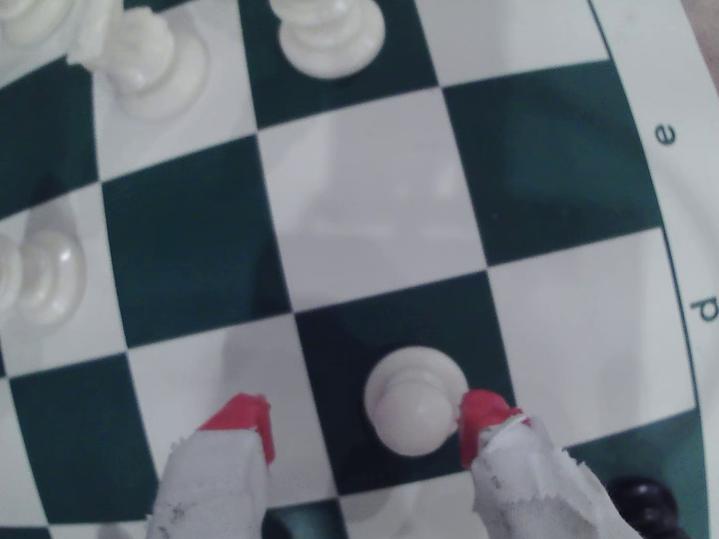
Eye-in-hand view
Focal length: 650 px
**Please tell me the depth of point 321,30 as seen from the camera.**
The z-distance from the camera to point 321,30 is 10.8 cm.

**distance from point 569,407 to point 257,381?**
Measured in 3D, the distance from point 569,407 to point 257,381 is 5.9 cm.

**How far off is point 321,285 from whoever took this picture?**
As far as I can tell, point 321,285 is 12.0 cm from the camera.

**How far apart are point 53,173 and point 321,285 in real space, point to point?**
Measured in 3D, the distance from point 53,173 to point 321,285 is 6.9 cm.

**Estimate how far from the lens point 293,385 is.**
From where the picture was taken, point 293,385 is about 11.9 cm away.

